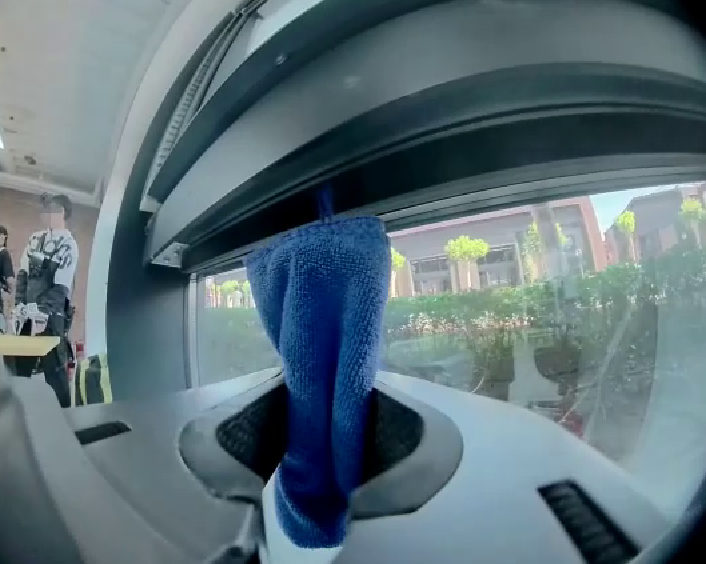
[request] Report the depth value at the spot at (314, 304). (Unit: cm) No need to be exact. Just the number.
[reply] 7
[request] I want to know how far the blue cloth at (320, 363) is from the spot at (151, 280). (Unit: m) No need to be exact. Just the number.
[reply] 0.29
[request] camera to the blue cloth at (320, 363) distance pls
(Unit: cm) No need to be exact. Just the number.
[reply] 7
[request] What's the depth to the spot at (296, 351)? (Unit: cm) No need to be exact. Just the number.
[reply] 7
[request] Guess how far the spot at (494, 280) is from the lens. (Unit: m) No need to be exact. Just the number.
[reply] 0.13
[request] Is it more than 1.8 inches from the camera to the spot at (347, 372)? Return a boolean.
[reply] True
